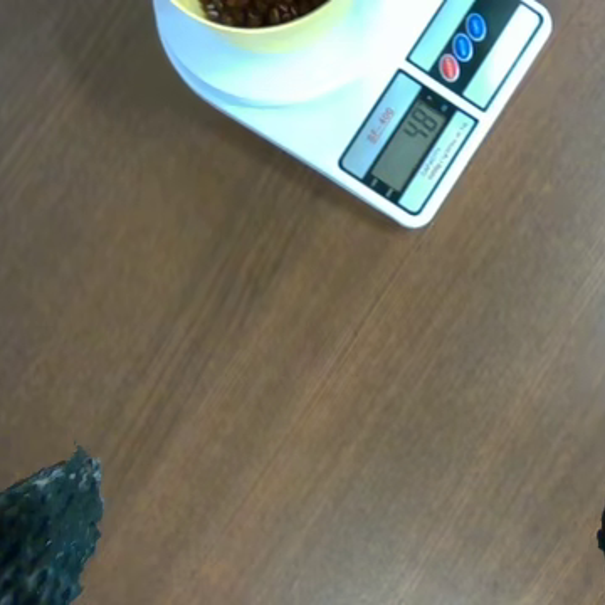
Prompt: To point the jaws dead-on at the pale yellow bowl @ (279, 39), how much should they move horizontally and vertically in the gripper's own frame, in centimeters? Use a full sentence.
Response: The end effector points straight at the pale yellow bowl after shifting 4.1 cm left and 7.1 cm up.

Prompt: Tell me the along-axis distance from the gripper's tips to the pale yellow bowl. Answer in centimeters. Use a full sentence.
Response: The gripper's remaining advance to be level with the pale yellow bowl is 23.7 cm.

Prompt: Forward distance along the approach axis, fingertips to the scale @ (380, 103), in centimeters? Use a full sentence.
Response: Ignoring sideways offset, the scale is ahead of the fingertips along the tool axis by 26.2 cm.

Prompt: Where do I need to move, side to side and up and down, to be pointing at the scale, in centimeters? Use a full sentence.
Response: Aligning the claw with the scale in the end effector's frame takes 1.2 cm right and 3.7 cm up.

